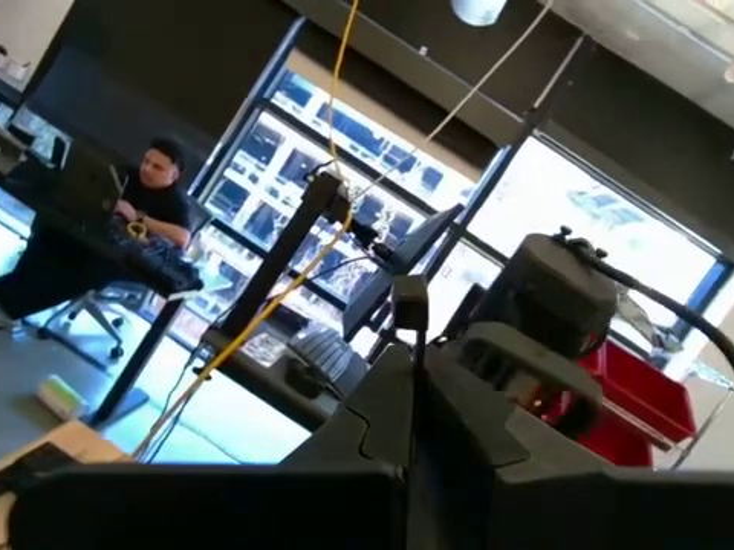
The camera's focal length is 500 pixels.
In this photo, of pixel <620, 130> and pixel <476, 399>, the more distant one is pixel <620, 130>.
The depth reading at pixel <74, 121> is 3.02 metres.
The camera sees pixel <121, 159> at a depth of 3.08 metres.
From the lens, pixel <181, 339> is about 3.34 metres away.
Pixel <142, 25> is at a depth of 3.02 metres.
